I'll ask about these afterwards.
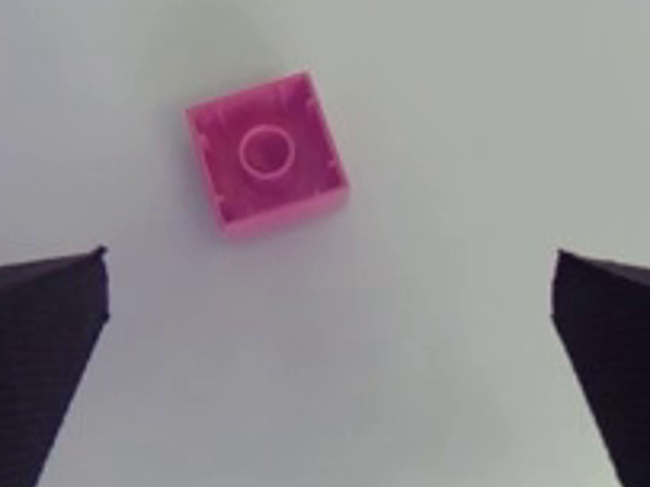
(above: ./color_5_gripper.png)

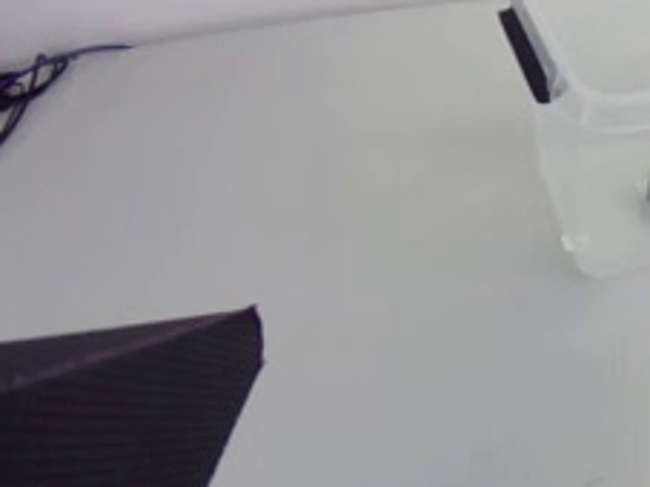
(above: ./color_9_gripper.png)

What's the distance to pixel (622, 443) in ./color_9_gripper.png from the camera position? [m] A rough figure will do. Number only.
0.35
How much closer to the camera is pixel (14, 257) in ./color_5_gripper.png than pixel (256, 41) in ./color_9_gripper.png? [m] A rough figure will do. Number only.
0.55
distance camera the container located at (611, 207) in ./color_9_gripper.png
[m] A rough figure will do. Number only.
0.38
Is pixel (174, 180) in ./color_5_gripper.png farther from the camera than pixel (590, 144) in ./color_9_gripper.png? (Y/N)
N
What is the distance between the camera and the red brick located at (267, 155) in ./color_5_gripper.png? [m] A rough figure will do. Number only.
0.18
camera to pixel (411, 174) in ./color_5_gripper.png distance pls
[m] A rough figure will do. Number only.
0.19
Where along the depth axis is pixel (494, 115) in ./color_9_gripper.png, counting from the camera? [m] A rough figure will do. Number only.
0.57
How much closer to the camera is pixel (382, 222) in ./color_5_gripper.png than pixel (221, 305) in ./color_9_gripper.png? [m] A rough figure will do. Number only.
0.30
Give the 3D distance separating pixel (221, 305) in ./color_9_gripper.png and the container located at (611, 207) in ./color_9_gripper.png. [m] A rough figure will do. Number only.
0.29
